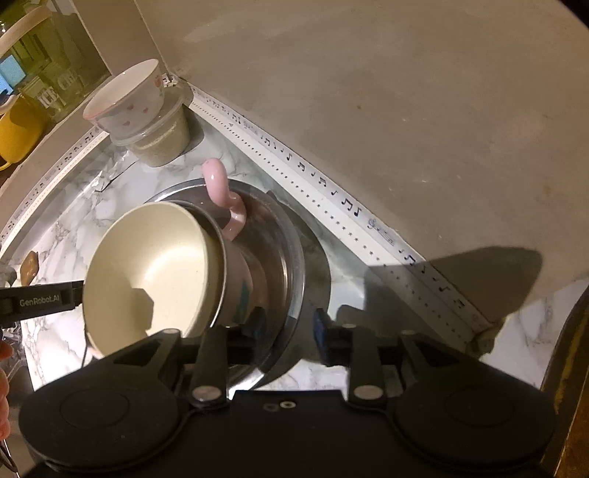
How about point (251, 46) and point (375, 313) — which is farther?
point (375, 313)

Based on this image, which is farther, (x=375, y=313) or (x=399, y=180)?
(x=375, y=313)

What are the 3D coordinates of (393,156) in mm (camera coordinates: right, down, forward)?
(47, -42, 113)

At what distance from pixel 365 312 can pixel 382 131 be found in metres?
0.14

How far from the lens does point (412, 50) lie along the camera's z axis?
64 millimetres

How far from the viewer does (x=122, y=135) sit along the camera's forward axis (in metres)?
0.25

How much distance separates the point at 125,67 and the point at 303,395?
42.4 cm

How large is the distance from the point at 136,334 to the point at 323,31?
200 mm

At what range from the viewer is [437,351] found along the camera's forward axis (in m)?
0.07

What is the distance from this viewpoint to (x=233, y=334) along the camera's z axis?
0.09 metres

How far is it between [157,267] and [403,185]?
16.9 centimetres

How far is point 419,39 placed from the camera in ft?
0.19

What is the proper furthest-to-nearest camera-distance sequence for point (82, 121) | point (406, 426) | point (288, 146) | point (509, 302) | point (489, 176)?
1. point (82, 121)
2. point (288, 146)
3. point (509, 302)
4. point (489, 176)
5. point (406, 426)

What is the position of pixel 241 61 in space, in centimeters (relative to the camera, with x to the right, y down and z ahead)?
(-3.4, -13.1, 15.7)

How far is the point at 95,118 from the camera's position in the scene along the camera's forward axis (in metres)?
0.21

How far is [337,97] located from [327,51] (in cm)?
2.5

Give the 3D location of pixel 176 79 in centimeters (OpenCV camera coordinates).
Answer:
(-15.9, -23.7, 30.9)

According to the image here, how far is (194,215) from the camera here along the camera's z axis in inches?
5.88

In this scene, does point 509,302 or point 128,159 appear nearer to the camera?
point 509,302

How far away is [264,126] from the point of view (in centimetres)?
20.8

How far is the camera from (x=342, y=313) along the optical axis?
208 mm

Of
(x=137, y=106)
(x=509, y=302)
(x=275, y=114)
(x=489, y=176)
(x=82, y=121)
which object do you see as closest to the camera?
(x=489, y=176)

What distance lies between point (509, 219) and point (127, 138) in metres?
0.35
